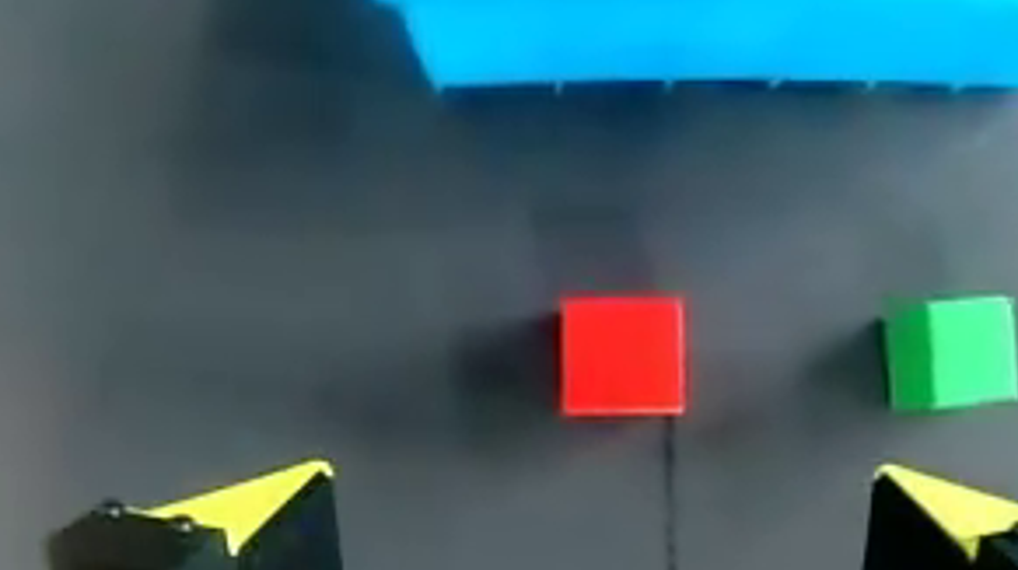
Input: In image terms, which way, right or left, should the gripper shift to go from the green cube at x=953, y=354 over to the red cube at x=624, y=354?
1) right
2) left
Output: 2
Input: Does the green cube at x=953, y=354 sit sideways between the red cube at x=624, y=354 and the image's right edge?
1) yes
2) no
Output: 1
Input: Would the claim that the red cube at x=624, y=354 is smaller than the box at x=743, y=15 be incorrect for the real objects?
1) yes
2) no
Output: 2
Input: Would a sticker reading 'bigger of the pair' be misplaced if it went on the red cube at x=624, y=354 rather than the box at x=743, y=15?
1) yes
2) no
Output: 1
